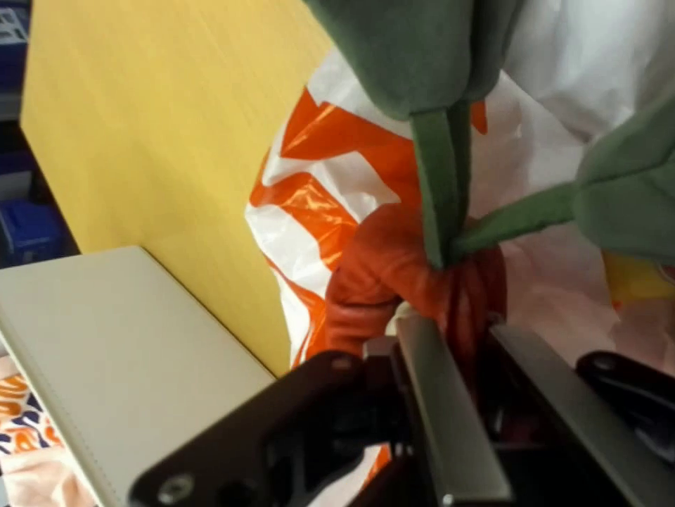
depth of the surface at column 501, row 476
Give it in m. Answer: 0.074 m
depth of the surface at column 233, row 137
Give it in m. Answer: 0.404 m
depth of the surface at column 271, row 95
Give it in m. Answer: 0.359 m
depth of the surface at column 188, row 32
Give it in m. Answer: 0.411 m
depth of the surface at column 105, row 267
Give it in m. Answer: 0.514 m
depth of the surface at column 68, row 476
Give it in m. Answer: 0.528 m
